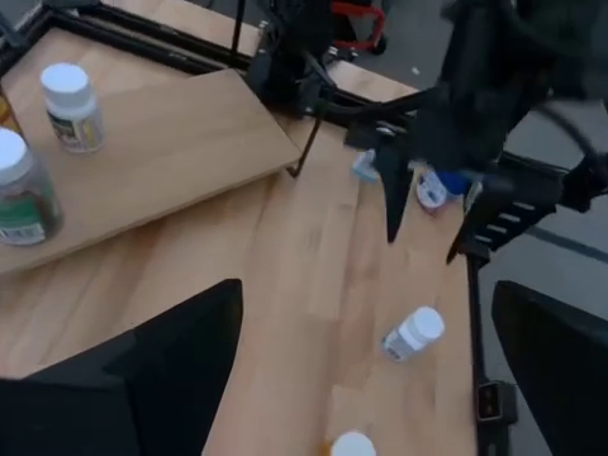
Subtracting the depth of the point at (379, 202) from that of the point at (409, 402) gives -15.9 cm.
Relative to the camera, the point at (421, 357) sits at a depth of 53.7 cm.
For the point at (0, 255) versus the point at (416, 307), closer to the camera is the point at (0, 255).
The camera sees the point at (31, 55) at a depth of 63.2 cm.
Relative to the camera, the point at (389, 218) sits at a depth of 37.8 cm.
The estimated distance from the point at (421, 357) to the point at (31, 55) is 70.6 cm.
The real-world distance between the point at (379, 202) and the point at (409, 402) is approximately 30.6 cm.
